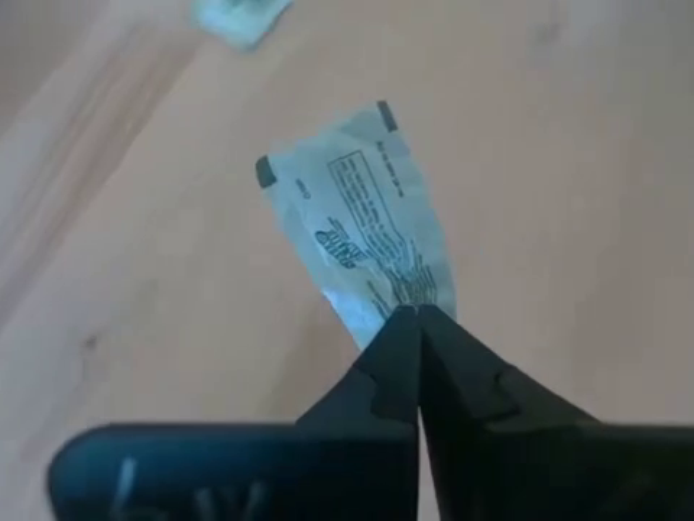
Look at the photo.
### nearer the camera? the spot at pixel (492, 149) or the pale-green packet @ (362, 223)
The pale-green packet @ (362, 223) is closer to the camera.

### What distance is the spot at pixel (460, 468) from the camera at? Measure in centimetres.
The spot at pixel (460, 468) sits about 7.0 centimetres away.

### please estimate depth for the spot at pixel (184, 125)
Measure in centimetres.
The depth is 18.8 centimetres.

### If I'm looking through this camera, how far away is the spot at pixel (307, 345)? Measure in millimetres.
The spot at pixel (307, 345) sits about 165 millimetres away.

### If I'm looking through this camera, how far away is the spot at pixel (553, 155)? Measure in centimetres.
Estimated at 19.4 centimetres.

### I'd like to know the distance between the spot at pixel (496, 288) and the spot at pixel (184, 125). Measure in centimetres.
roughly 13.8 centimetres

